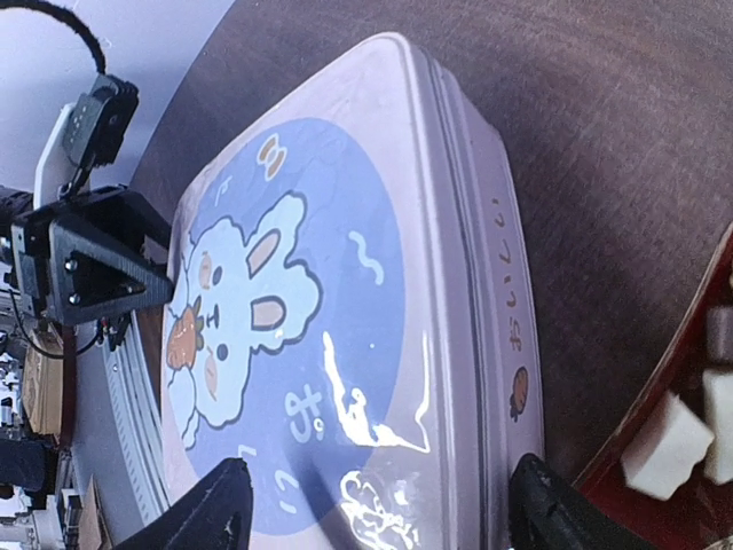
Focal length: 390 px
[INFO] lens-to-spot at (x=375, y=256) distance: 9.8 centimeters.
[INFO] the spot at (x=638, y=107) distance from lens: 12.0 centimeters.
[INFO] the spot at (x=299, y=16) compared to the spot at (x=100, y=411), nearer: The spot at (x=299, y=16).
